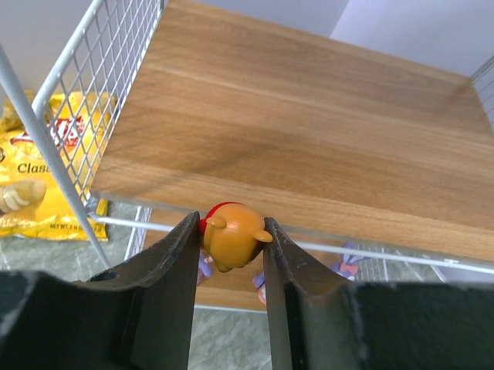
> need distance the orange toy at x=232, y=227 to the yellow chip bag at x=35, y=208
340 mm
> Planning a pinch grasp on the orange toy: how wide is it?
27 mm
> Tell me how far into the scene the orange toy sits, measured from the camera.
120 mm
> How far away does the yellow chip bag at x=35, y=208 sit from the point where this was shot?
355 mm
